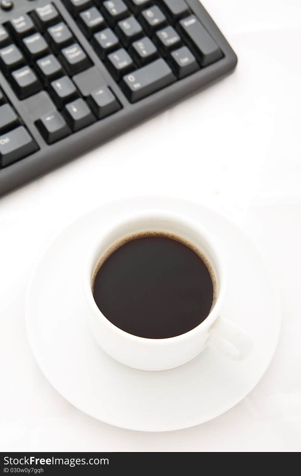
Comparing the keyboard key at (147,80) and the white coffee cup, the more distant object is the keyboard key.
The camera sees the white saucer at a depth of 45.9 cm.
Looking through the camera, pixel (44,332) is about 46.9 cm away.
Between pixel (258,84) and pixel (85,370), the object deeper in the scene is pixel (258,84).
